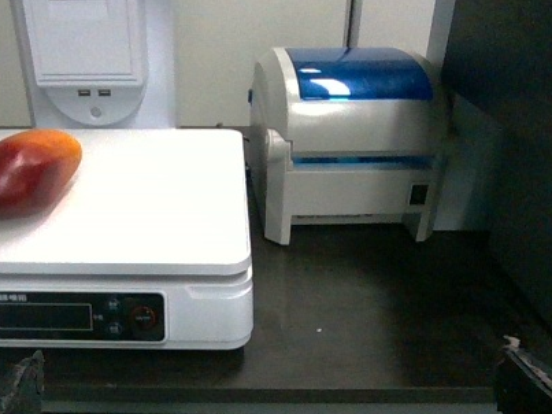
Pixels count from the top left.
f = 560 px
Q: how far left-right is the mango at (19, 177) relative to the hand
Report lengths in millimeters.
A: Left 151 millimetres.
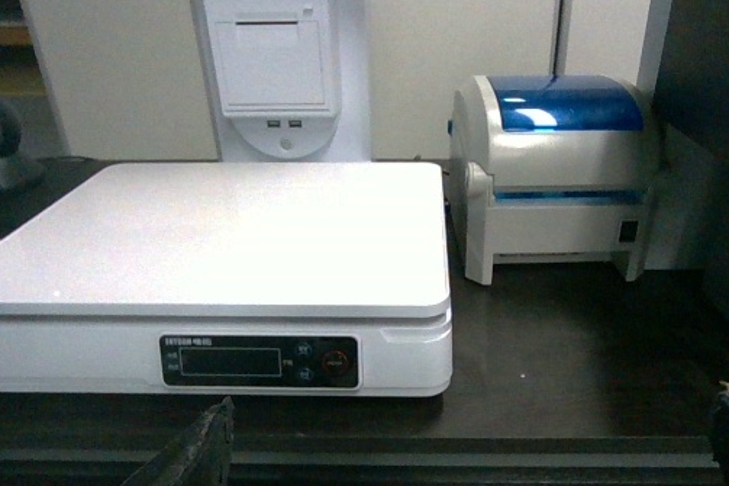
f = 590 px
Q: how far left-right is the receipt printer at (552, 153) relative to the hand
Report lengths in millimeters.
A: Right 104 millimetres.
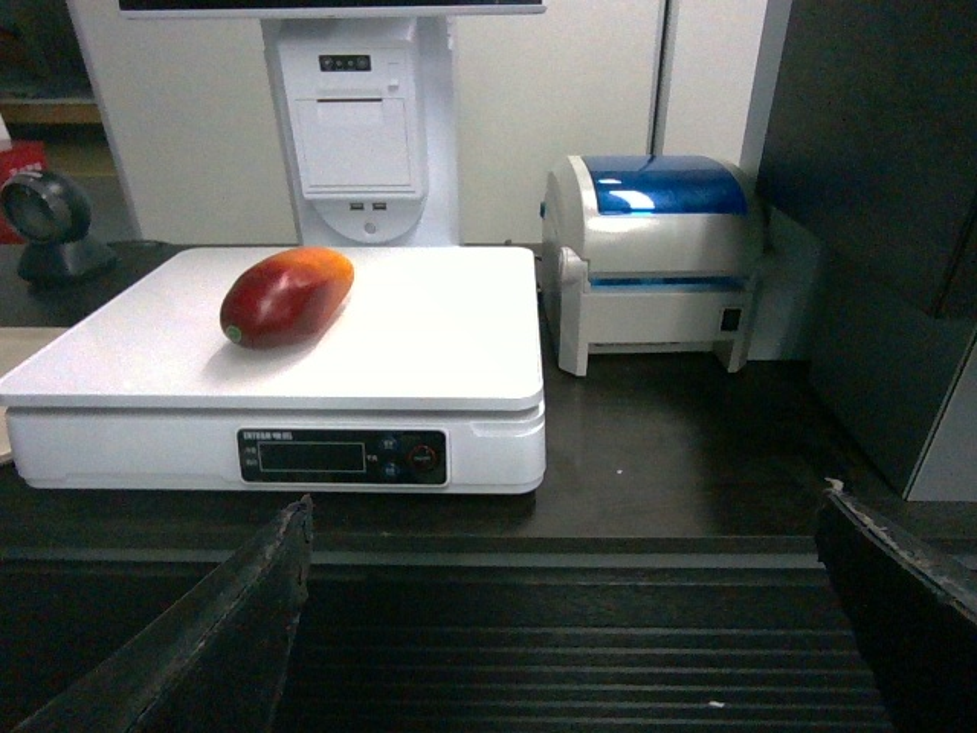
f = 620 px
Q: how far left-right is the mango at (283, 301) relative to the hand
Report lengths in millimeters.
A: Left 153 millimetres.
